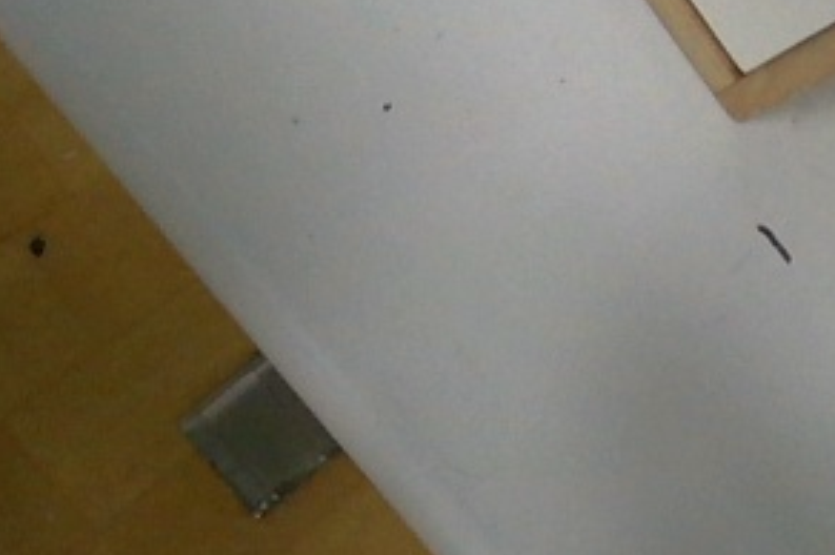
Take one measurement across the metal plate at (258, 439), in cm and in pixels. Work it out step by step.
True size ~ 10.7 cm
Edges: (221, 392), (298, 484)
Apparent size = sqrt((298 - 221)**2 + (484 - 392)**2) = 120 px
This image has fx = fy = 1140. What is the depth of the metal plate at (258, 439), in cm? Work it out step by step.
Depth = focal length * true size / apparent size = 1140 * 10.7 / 120 = 101.7 cm
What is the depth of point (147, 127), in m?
0.290
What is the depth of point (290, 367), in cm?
30.1
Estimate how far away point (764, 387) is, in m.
0.348
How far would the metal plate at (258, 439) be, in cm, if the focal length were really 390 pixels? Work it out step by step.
Depth = focal length * true size / apparent size = 390 * 10.7 / 120 = 34.8 cm
